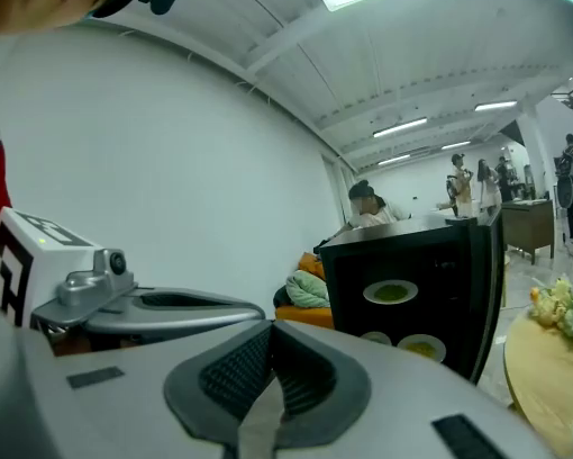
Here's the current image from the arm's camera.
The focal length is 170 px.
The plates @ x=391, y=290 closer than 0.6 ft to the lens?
no
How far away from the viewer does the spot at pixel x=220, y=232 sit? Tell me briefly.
Roughly 3.4 ft.
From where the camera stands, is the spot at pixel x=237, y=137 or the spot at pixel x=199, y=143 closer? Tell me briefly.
That's the spot at pixel x=199, y=143.
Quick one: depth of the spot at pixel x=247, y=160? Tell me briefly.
Approximately 4.6 ft.
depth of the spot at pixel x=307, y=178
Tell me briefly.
I'd say 7.9 ft.
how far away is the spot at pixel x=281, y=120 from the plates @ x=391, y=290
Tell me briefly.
~7.9 ft
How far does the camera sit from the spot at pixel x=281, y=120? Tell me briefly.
That's 7.0 ft.
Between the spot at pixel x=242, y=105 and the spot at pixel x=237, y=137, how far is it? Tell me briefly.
The distance is about 1.6 ft.
